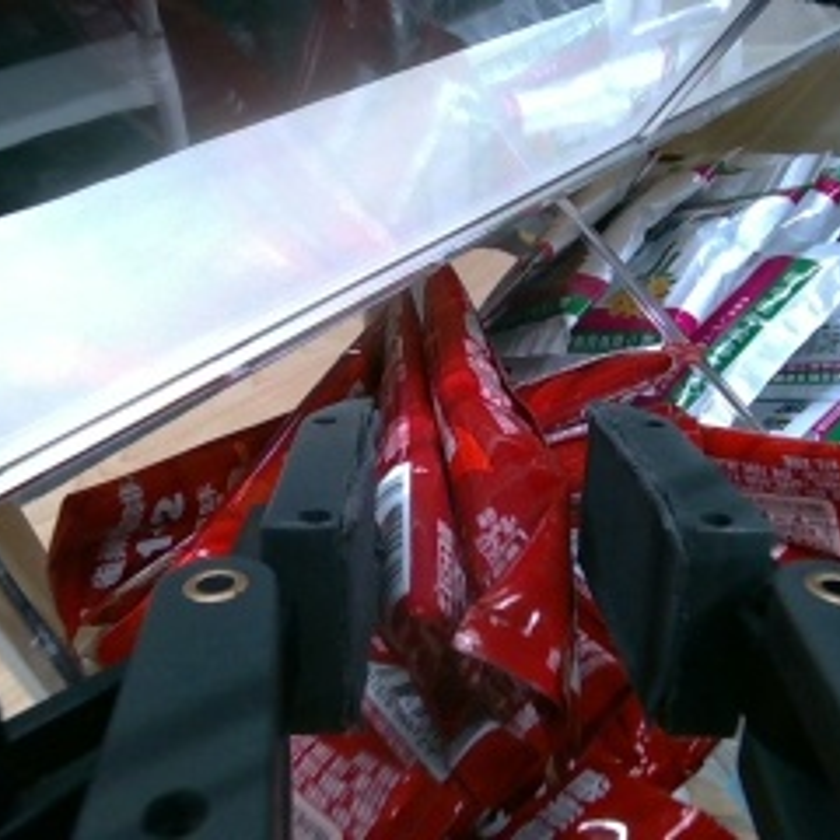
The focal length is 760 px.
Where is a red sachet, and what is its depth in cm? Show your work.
Position in the image: (512, 495)
Opposite edges: (451, 491), (566, 480)
Span in the image = sqrt((566 - 451)^2 + (491 - 480)^2) = 116 px
Actual span: about 1.5 cm
Depth = focal length * actual span / span in the image = 760 * 1.5 / 116 = 9.8 cm
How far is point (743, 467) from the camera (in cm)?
14.2
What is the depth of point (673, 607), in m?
0.073
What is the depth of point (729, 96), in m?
0.171
